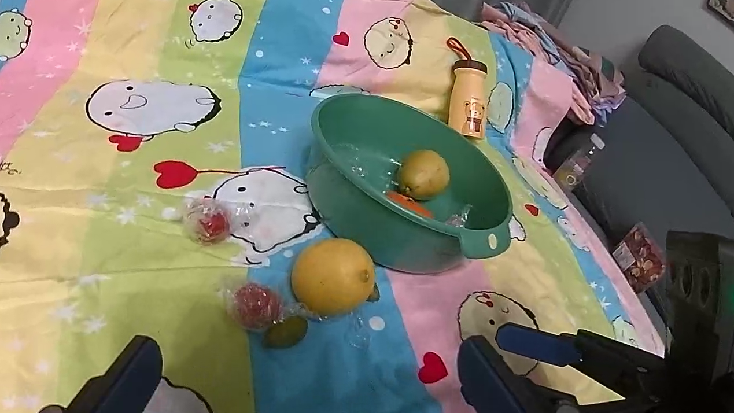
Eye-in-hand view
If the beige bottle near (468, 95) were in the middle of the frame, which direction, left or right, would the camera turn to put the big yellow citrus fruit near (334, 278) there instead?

left

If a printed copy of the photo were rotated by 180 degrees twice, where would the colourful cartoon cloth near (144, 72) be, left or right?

left

